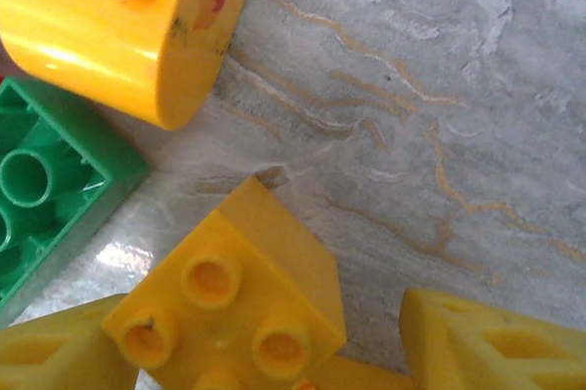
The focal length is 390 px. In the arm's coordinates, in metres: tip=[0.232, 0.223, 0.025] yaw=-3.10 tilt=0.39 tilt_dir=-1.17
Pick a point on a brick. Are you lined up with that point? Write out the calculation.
Brick: at (228, 302)
Spot straight below the gripper: (273, 310)
Offset right in the image ≈ -0.002 m
Offset up in the image ≈ 0.016 m
Image right, in the arm's axes = (cos(yaw), sin(yaw)) = (cos(-3.10), sin(-3.10)) = (-0.999, -0.042)
Image up, in the arm's axes = (-sin(yaw), cos(yaw)) = (0.042, -0.999)
Move = offset right × image right + offset up × image up = -0.002 × (-0.999, -0.042) + 0.016 × (0.042, -0.999) = (0.003, -0.016) m
Goal = tip + move = (0.232, 0.223) + (0.003, -0.016) = (0.235, 0.207) m
Length of the move = √(0.003² + (-0.016)²) = 0.016 m
Lined up (within 0.02 m)? 0.016 < 0.02, so yes
